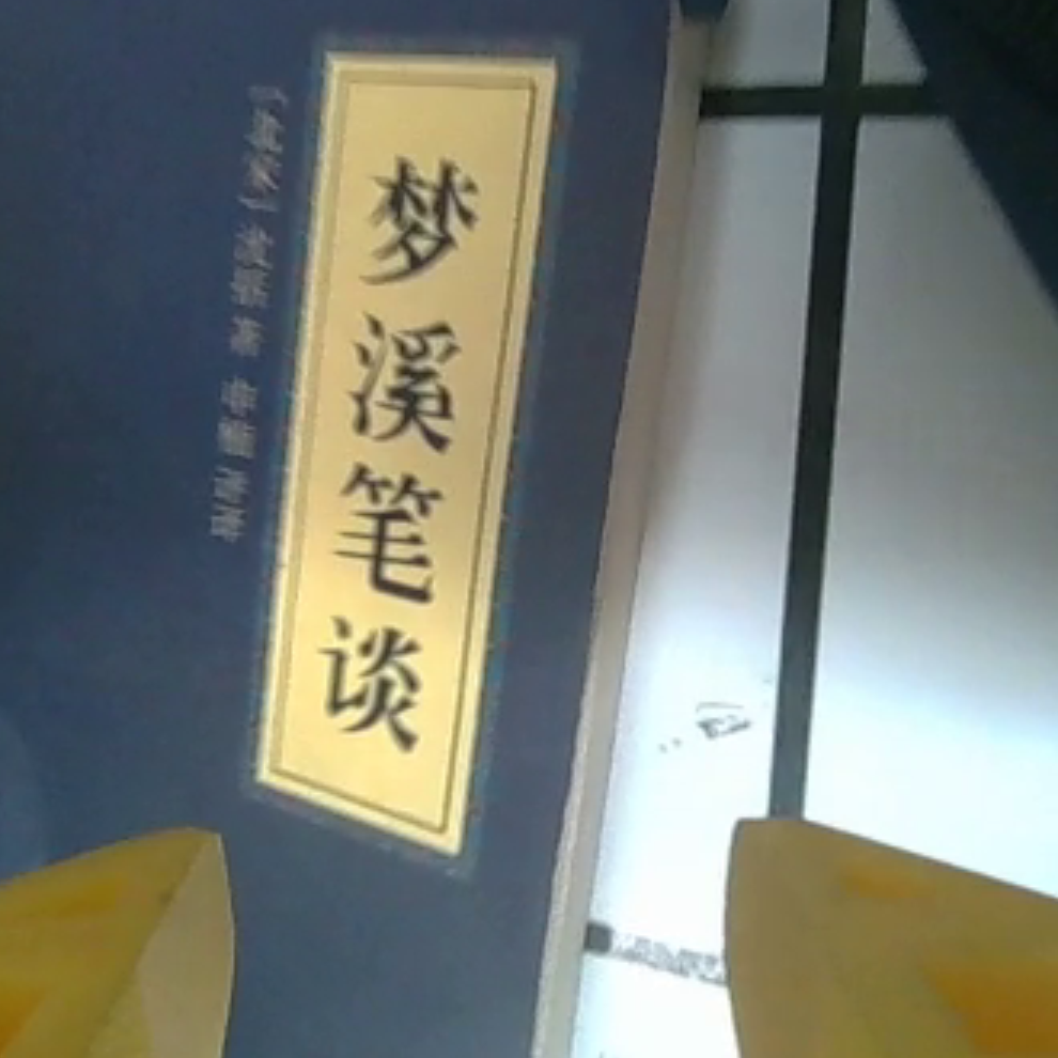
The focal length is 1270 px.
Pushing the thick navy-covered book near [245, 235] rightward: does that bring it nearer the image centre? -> yes
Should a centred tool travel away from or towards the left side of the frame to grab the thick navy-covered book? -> towards
